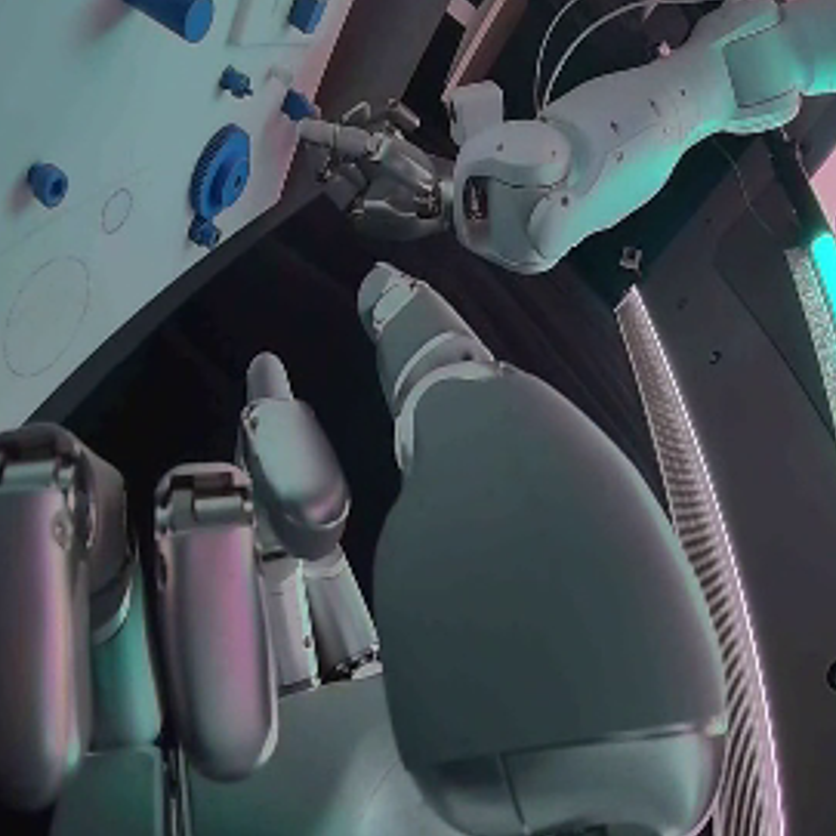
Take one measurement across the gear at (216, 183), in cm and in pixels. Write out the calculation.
Real span ≈ 7.4 cm
Edge pixels: (191, 236), (243, 131)
Apparent span = √((243 - 191)² + (236 - 131)²) = 117 px
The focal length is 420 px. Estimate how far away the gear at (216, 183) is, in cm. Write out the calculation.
Depth = focal length × real span / apparent span = 420 × 7.4 / 117 = 26.6 cm
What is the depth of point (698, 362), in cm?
172.8
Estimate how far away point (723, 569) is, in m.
1.154
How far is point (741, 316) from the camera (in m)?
1.570
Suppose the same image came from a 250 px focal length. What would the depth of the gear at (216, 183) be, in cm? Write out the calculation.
Depth = focal length × real span / apparent span = 250 × 7.4 / 117 = 15.8 cm
